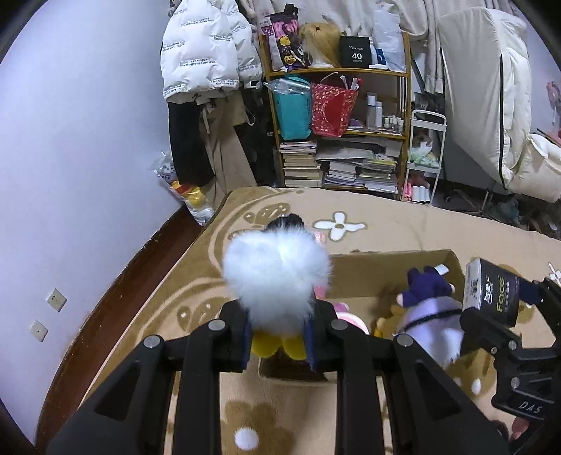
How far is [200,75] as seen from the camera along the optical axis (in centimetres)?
59.2

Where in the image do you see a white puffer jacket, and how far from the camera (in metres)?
(207, 49), 0.559 metres

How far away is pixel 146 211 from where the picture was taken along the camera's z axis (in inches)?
40.58

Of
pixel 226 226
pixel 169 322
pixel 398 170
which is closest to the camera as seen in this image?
pixel 169 322

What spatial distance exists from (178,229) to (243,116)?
77.8 cm

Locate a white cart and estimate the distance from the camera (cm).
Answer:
(424, 154), 87.6 cm

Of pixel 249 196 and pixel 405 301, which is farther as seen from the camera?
pixel 249 196

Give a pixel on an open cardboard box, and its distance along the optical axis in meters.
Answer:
(368, 277), 0.270 meters

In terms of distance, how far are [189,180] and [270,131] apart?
0.513 m

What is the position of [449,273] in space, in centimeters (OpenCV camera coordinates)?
(23.4, 6.1, 22.1)

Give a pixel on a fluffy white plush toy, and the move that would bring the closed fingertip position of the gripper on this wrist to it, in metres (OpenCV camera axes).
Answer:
(277, 277), offset (0.000, -0.016, -0.050)

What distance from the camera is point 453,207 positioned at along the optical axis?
1027 mm

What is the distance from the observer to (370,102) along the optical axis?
863 millimetres

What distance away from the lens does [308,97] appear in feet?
2.777

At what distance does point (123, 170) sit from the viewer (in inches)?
33.20

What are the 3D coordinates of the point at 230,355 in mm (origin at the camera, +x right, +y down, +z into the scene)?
(-16, 44, 64)

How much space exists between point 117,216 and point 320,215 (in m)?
0.974

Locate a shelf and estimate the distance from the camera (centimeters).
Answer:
(374, 133), 91.2 centimeters

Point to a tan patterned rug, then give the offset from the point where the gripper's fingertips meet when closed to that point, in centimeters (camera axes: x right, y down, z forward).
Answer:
[386,224], offset (24.1, -4.3, 30.8)

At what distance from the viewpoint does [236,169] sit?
1.127m

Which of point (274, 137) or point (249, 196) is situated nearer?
point (249, 196)

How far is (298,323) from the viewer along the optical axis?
82mm

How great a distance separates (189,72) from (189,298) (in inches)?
28.78
